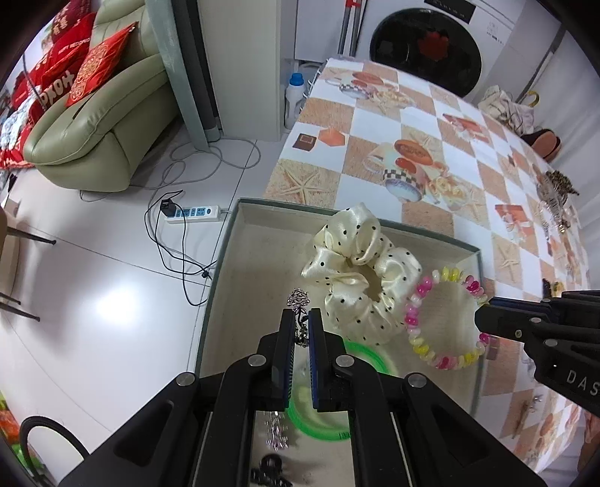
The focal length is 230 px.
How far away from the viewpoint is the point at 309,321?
11.0 centimetres

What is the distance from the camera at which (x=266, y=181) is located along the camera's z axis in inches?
34.36

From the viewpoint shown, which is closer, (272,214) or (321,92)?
(272,214)

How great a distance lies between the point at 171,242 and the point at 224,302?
0.74 meters

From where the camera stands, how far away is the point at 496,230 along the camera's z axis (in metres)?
0.22

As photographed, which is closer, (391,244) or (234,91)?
(391,244)

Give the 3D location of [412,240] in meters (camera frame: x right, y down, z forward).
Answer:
(0.090, -0.013, 0.175)

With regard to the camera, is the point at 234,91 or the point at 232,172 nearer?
the point at 234,91

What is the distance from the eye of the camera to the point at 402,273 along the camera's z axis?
0.14m

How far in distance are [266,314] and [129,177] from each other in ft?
2.81

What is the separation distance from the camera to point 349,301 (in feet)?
0.48

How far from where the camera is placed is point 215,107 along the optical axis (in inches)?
30.59

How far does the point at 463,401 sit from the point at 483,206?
0.758 ft

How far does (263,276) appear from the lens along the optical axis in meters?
0.17

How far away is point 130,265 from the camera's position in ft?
2.36

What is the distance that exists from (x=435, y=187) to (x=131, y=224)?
3.363 ft

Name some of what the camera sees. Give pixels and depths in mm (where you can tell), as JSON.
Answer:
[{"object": "pink-and-yellow bead bracelet", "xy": [442, 318]}, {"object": "small silver chain", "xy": [298, 304]}, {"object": "beige tray", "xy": [465, 250], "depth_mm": 168}, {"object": "polka-dot scrunchie", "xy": [360, 277], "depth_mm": 156}]

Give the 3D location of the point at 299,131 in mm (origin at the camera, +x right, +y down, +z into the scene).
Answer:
(-3, -140, 233)
